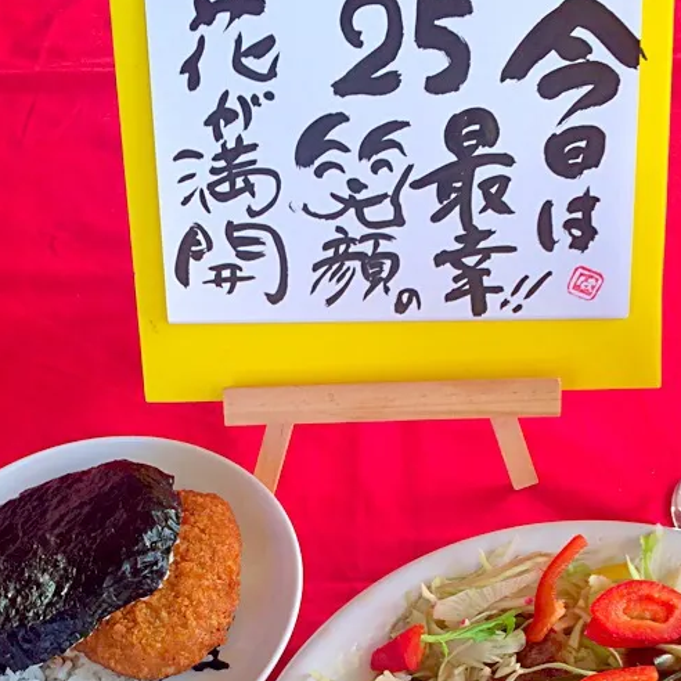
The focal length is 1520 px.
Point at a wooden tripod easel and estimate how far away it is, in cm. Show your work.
Location: (395, 406)
Opposite edges: (226, 414), (558, 409)
Size in pixels = sqrt((558 - 226)^2 + (414 - 409)^2) = 332 px
Real size: about 12.9 cm
Distance from the camera = focal length * real size / size in pixels = 1520 * 12.9 / 332 = 59.1 cm
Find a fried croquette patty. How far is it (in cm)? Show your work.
Location: (179, 600)
Opposite edges: (128, 677), (234, 515)
Size in pixels = sqrt((234 - 128)^2 + (677 - 515)^2) = 194 px
Real size: about 7.3 cm
Distance from the camera = focal length * real size / size in pixels = 1520 * 7.3 / 194 = 57.2 cm
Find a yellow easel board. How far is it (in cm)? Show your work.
Location: (395, 342)
Opposite edges: (137, 271), (660, 267)
Size in pixels = sqrt((660 - 137)^2 + (271 - 267)^2) = 523 px
Real size: about 19.9 cm
Distance from the camera = focal length * real size / size in pixels = 1520 * 19.9 / 523 = 57.8 cm
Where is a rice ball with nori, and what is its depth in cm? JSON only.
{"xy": [94, 583], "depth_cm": 54.3}
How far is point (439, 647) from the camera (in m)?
0.548
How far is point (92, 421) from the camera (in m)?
0.684
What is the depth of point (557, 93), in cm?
53.0
